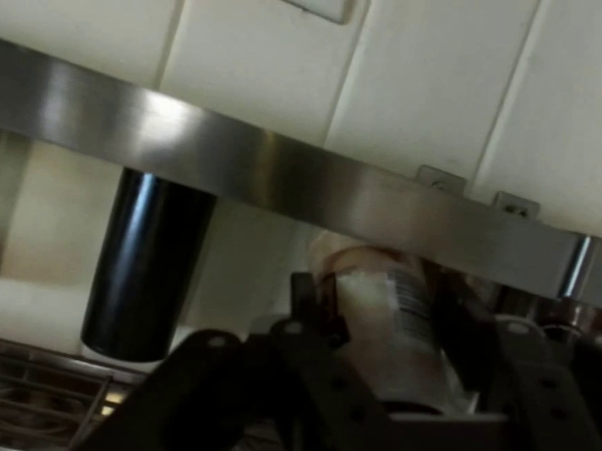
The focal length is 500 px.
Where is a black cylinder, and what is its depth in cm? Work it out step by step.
Location: (160, 215)
Edge pixels: (99, 256), (189, 284)
Apparent size = sqrt((189 - 99)^2 + (284 - 256)^2) = 94 px
Physical size: about 3.8 cm
Depth = focal length * physical size / apparent size = 500 * 3.8 / 94 = 20.2 cm
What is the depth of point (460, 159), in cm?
26.4
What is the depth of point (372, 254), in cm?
17.6
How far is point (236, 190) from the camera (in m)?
0.16
